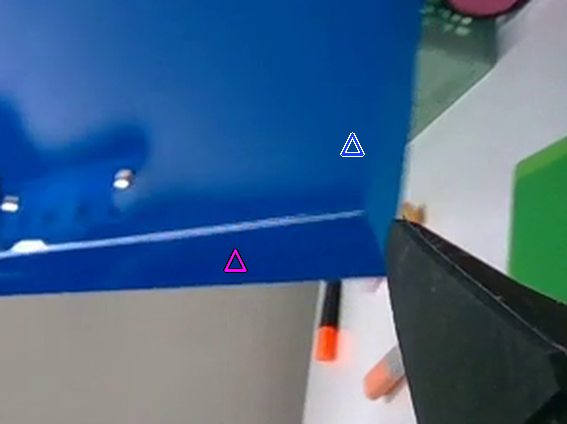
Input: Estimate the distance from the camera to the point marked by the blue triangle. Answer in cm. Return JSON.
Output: {"answer_cm": 19.0}
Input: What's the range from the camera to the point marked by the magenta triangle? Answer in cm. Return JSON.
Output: {"answer_cm": 21.6}
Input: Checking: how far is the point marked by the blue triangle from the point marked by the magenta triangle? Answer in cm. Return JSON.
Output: {"answer_cm": 5.1}
